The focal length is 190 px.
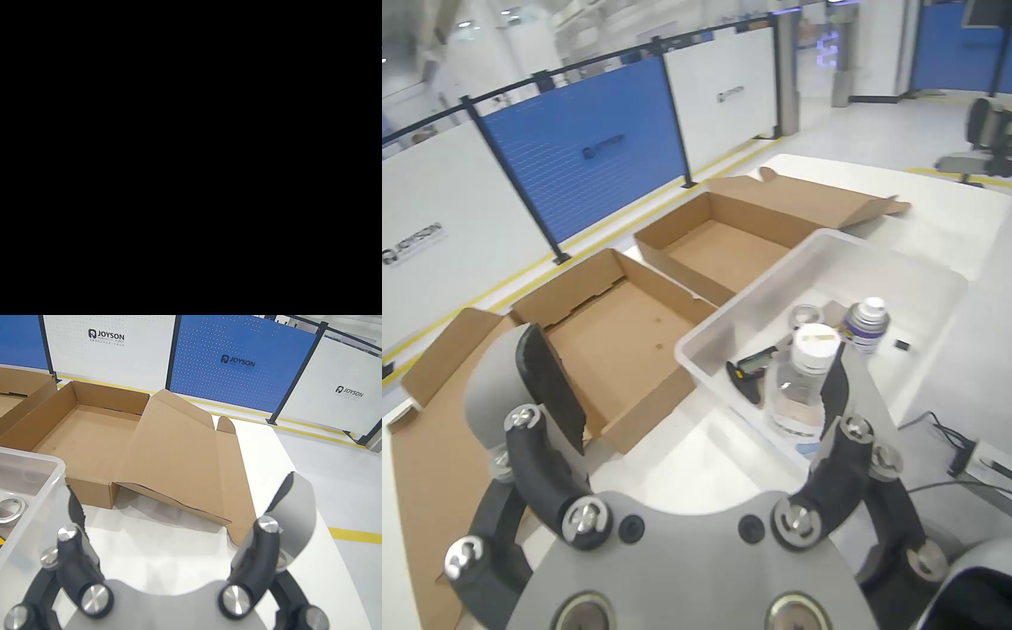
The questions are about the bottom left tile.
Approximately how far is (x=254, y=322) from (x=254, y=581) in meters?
2.48

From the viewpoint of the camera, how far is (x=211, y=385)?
2.35m

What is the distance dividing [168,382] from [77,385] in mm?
2048

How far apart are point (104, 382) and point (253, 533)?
2777mm

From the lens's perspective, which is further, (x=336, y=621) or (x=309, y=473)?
(x=309, y=473)

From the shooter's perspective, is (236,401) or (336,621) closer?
(336,621)

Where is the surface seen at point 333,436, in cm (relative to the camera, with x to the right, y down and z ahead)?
(192.6, -48.7, 265.0)

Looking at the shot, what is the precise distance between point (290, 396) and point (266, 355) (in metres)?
0.61

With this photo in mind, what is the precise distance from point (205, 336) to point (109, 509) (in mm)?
2280

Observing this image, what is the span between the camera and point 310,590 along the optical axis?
290mm

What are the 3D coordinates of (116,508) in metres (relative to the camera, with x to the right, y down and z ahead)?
(-0.125, 0.062, 0.305)

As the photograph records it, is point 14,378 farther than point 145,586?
Yes

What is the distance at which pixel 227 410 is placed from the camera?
98.15 inches

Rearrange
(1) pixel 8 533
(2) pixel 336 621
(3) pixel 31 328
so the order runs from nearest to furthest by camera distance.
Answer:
(1) pixel 8 533 → (2) pixel 336 621 → (3) pixel 31 328

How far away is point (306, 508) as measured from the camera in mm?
88

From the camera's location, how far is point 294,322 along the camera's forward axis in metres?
1.99

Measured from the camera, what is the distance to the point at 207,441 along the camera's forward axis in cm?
47.4

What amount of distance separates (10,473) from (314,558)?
513 mm

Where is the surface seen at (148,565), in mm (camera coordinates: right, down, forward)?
(-60, 133, 257)

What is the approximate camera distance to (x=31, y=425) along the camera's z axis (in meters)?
0.33

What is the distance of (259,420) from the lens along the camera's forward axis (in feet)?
8.15

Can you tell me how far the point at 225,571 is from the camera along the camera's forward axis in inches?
11.01

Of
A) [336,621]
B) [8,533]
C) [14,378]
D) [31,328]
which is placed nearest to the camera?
[8,533]
